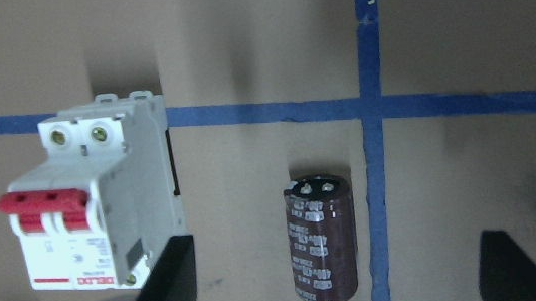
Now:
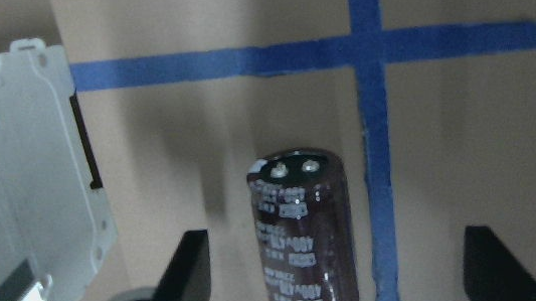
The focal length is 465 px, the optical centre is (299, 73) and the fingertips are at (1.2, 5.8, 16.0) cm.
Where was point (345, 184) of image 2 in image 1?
[351, 201]
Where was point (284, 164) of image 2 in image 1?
[309, 185]
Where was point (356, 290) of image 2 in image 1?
[356, 278]
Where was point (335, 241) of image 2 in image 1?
[341, 241]
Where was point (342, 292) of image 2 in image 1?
[345, 280]
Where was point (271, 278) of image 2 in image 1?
[296, 264]
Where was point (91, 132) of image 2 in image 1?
[175, 155]
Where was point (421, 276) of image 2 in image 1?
[406, 274]
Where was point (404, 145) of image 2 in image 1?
[395, 176]
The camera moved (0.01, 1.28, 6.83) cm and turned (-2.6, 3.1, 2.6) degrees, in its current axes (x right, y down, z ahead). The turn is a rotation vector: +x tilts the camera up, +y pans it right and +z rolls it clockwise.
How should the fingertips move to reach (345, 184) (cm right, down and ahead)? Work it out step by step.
Same point in image 1: (351, 201)
Lens distortion: small, but the shift is too small to rely on once the turn is undone
Estimated depth ≈ 15.1 cm
Right of the camera = (x - centre x) * depth / focal length = (345 - 299) * 15.1 / 465 = 1.5 cm
Down from the camera = (y - centre y) * depth / focal length = (184 - 73) * 15.1 / 465 = 3.6 cm
Offset = (right, down, depth) - fingertips = (1.5, 3.6, 15.1) - (1.2, 5.8, 16.0) = (0.3, -2.2, -0.9) cm
Between the fingers? no
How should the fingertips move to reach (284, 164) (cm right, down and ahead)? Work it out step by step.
Same point in image 1: (309, 185)
Lens distortion: small
With the camera's turn undone = (309, 185) rotated by (2.6, -3.1, -2.6) degrees = (288, 163)
Parallax in x = 288 - 284 = 4 px, too small to triangulate
Estimated depth ≈ 15.1 cm
Right of the camera = (x - centre x) * depth / focal length = (284 - 299) * 15.1 / 465 = -0.5 cm
Down from the camera = (y - centre y) * depth / focal length = (164 - 73) * 15.1 / 465 = 3.0 cm
Offset = (right, down, depth) - fingertips = (-0.5, 3.0, 15.1) - (1.2, 5.8, 16.0) = (-1.7, -2.8, -0.9) cm
Between the fingers? no
